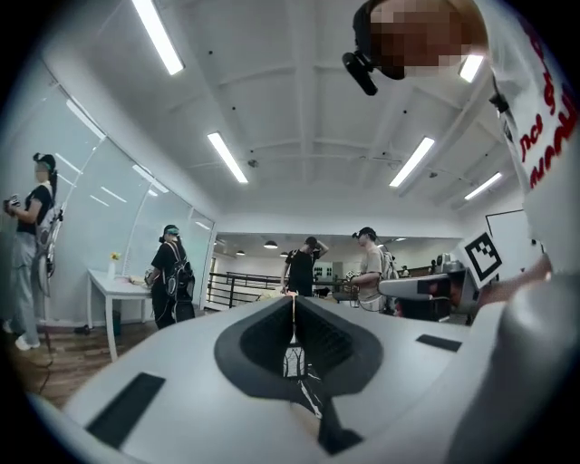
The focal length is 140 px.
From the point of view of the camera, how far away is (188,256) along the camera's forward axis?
2.646 metres

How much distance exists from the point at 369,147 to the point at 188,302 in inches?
161.34

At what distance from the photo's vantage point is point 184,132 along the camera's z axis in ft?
6.595

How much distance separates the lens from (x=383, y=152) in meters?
2.539

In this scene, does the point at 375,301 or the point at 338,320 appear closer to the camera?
the point at 338,320

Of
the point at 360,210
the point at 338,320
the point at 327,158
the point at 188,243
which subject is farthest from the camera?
the point at 360,210

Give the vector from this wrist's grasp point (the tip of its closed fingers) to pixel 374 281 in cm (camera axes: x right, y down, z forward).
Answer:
(86.4, 48.4, 116.1)

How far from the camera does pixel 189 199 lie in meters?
2.624

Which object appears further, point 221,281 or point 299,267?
point 221,281

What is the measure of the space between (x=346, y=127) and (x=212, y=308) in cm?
515.9

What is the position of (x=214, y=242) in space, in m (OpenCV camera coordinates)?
(-2.161, 0.323, 3.468)

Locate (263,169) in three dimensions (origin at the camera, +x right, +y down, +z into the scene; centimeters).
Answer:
(-79.6, -169.1, 349.2)

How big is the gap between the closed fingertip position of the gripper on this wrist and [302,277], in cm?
196.5

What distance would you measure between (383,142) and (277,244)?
166.91 inches

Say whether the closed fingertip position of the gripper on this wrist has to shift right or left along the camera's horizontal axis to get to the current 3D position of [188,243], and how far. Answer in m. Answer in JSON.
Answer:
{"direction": "left", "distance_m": 2.370}

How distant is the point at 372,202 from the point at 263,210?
10.381 ft

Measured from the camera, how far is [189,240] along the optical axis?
8.862 feet

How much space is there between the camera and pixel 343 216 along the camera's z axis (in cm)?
352.7

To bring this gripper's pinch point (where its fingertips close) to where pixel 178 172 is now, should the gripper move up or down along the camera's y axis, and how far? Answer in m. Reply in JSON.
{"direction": "up", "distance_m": 1.270}

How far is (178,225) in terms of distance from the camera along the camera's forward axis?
238.2 cm

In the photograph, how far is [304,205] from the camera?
3.699m

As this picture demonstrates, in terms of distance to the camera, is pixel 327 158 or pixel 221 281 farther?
pixel 221 281

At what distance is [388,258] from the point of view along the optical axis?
1373mm

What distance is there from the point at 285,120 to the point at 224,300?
456.9cm

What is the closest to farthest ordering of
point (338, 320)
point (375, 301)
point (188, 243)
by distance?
point (338, 320)
point (375, 301)
point (188, 243)

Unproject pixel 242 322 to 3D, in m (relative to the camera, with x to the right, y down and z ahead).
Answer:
(-0.027, 0.050, 0.063)

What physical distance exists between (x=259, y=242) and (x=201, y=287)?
7.908ft
